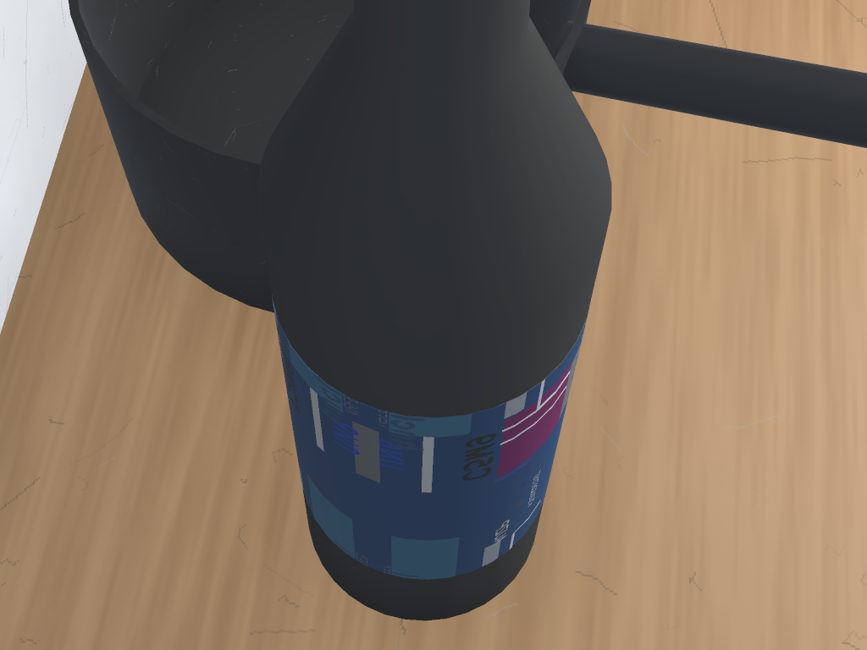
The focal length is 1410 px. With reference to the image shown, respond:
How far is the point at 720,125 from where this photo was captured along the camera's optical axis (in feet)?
1.783

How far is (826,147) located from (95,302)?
0.280 metres

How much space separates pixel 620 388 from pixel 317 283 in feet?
0.732

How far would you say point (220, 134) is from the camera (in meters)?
0.532

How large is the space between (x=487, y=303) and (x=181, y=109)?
289 millimetres

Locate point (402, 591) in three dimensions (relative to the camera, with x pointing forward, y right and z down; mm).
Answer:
(422, -9, 80)

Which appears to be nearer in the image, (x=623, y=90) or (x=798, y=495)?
(x=623, y=90)

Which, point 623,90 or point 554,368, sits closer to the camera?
point 554,368

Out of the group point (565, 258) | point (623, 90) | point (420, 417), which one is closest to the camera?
point (565, 258)

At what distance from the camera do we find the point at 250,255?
0.466 m

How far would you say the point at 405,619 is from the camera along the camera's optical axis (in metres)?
0.446

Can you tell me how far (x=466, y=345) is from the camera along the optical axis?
28.6 cm

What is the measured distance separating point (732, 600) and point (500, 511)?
113mm

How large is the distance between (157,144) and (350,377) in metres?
0.158

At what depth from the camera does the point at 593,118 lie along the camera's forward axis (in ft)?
1.785

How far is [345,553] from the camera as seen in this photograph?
41.4 centimetres

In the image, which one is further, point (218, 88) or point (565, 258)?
point (218, 88)

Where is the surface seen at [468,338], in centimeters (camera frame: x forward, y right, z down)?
(28.4, 0.7, 0.3)

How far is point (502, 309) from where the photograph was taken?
0.923 feet

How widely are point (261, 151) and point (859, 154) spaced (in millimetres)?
228

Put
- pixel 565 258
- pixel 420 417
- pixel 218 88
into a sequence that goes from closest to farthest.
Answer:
pixel 565 258 → pixel 420 417 → pixel 218 88

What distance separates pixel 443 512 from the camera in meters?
0.365

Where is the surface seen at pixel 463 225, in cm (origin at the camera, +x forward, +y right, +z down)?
(26.7, 0.6, -1.9)
